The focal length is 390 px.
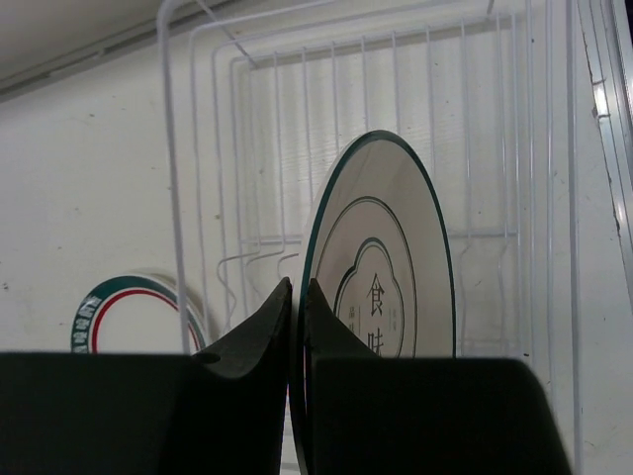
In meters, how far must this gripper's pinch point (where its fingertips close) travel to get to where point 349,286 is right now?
0.024

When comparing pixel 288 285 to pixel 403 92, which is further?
pixel 403 92

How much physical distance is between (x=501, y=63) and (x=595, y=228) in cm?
17.4

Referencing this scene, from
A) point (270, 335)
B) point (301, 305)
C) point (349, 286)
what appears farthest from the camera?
point (349, 286)

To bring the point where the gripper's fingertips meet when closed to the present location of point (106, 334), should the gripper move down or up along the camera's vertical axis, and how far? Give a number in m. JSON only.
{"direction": "down", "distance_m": 0.104}

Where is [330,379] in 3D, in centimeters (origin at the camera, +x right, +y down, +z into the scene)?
(0.1, 1.2, 3.3)

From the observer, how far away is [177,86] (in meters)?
0.451

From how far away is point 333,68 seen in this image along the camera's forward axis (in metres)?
0.397

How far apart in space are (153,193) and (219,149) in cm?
10.4

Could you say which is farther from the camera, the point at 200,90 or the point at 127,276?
the point at 127,276

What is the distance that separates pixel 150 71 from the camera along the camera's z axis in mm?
459

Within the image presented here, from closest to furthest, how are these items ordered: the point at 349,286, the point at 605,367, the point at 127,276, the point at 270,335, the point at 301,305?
the point at 270,335
the point at 301,305
the point at 349,286
the point at 605,367
the point at 127,276

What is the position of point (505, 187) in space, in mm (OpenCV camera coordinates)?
(179, -53, 366)

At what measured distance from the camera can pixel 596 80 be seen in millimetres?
340

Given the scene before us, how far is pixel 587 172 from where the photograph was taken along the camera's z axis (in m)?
0.347

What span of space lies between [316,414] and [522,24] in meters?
0.429

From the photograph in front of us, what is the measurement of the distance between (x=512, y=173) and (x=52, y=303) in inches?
23.29

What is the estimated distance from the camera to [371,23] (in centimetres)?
38.7

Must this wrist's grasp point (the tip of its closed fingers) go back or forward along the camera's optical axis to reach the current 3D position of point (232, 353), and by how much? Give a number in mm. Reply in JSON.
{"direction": "back", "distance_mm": 72}

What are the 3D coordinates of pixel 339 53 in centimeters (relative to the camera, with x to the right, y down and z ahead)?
(2.4, -19.6, 39.8)

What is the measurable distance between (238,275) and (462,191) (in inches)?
10.17

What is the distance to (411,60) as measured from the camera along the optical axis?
380 millimetres

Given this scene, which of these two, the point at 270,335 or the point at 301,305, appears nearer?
the point at 270,335

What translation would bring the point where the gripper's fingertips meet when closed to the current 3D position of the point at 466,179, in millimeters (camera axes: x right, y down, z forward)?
(151, -78, 224)

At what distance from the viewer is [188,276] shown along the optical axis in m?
0.467

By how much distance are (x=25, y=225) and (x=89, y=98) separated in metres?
0.202

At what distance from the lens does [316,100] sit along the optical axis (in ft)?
1.338
